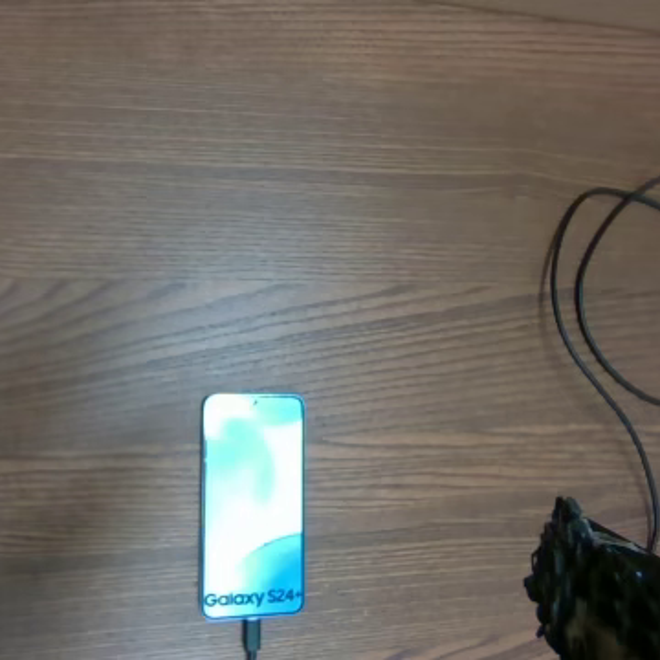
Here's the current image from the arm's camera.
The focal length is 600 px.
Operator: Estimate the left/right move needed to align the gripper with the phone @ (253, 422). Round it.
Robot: 1 cm left
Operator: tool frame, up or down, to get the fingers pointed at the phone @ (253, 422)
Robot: down
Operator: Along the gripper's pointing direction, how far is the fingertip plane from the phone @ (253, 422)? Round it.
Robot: roughly 29 cm
